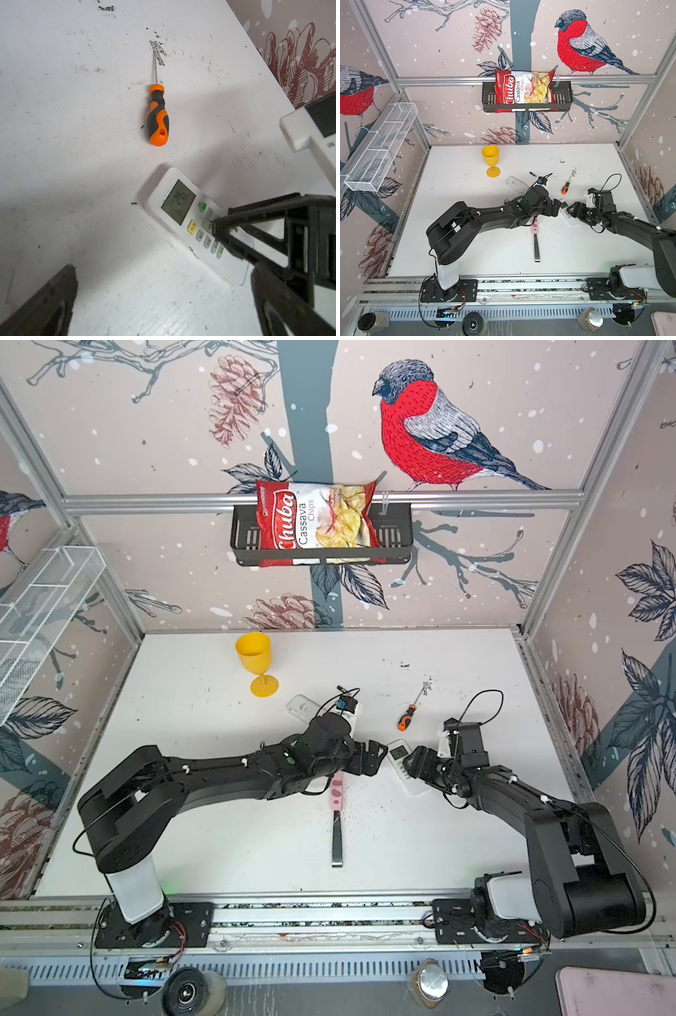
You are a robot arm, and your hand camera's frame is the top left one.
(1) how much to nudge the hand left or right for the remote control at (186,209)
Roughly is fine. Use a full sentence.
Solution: Compared with the fingertips, the remote control at (186,209) sits off to the side by 1 inch to the right.
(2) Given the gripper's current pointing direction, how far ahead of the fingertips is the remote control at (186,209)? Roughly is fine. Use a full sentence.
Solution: Along where the gripper points, the separation between its tips and the remote control at (186,209) is 4 inches.
